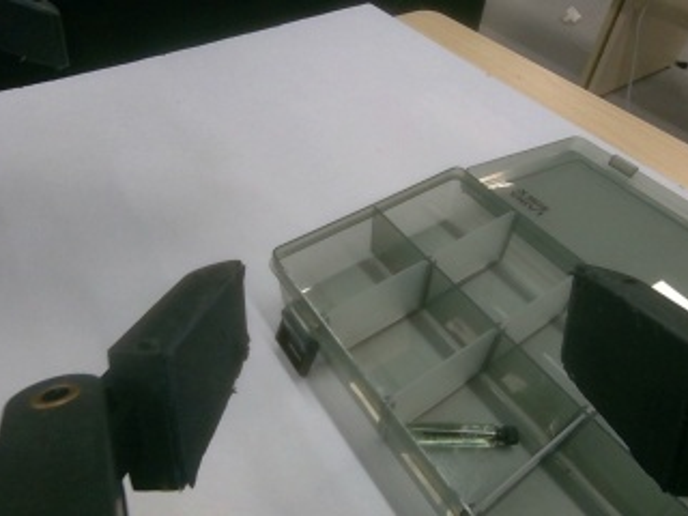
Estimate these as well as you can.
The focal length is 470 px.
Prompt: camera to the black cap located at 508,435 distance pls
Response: 207mm

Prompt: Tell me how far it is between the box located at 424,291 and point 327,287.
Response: 57mm

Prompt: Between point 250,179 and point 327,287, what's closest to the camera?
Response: Point 327,287

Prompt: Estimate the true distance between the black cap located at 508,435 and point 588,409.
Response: 41mm

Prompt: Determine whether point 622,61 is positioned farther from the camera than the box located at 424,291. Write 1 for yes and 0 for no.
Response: 1

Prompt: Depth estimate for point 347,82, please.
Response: 425mm

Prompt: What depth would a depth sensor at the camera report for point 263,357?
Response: 241mm

